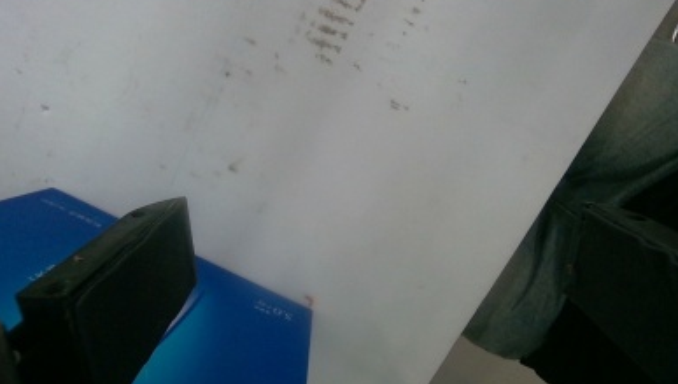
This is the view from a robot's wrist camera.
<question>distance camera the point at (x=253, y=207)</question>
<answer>327 mm</answer>
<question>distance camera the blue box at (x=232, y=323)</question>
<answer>270 mm</answer>
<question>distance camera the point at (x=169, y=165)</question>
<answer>316 mm</answer>
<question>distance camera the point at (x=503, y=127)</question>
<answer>322 mm</answer>
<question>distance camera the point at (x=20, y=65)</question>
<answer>295 mm</answer>
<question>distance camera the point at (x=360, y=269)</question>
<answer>344 mm</answer>
